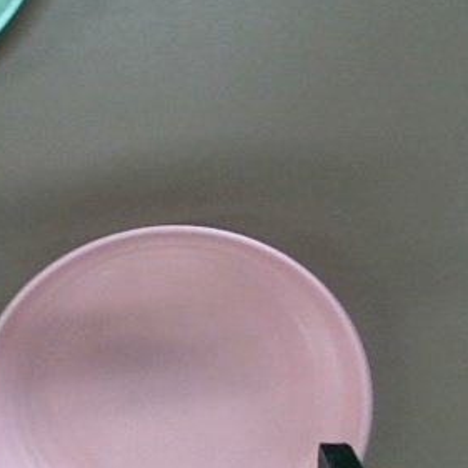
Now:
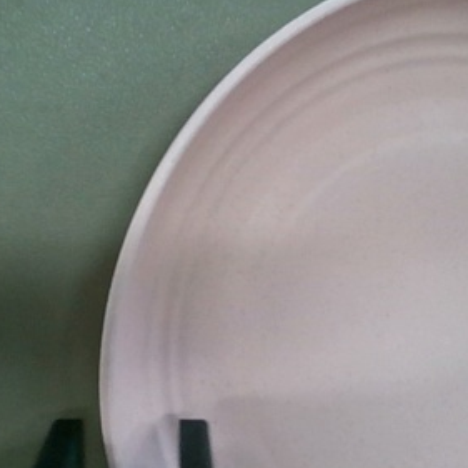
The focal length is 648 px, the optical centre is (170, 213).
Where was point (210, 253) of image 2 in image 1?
[39, 351]
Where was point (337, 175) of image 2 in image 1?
[107, 313]
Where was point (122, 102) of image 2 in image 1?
out of view
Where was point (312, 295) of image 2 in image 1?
[95, 371]
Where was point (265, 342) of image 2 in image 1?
[71, 393]
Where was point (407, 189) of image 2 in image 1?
[146, 319]
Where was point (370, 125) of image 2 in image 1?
[124, 288]
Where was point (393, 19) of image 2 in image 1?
[125, 243]
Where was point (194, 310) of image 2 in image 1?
[32, 378]
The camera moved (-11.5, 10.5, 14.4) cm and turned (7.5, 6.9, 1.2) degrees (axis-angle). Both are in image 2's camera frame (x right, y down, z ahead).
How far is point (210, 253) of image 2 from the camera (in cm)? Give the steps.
Match in image 1: (39, 351)
Lens distortion: small
With the camera's turn undone = (39, 351) rotated by (-7.5, -6.9, -1.2) degrees = (-48, 453)
Disparity in x = -48 - 210 = -258 px
Pixels from centre = -48 - 170 = -218 px
Depth = (focal length × move right - pixels from centre × move ahead) / disparity = (648 × (-11.5) - (-218) × 14.4) / (-258) = (-7452 - (-3139.2)) / (-258) = -4312.8 / (-258) = 16.7 cm
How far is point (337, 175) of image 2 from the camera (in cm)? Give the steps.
Match in image 1: (107, 313)
Lens distortion: small
With the camera's turn undone = (107, 313) rotated by (-7.5, -6.9, -1.2) degrees = (27, 407)
Disparity in x = 27 - 337 = -310 px
Pixels from centre = 27 - 170 = -143 px
Depth = (focal length × move right - pixels from centre × move ahead) / disparity = (648 × (-11.5) - (-143) × 14.4) / (-310) = (-7452 - (-2059.2)) / (-310) = -5392.8 / (-310) = 17.4 cm
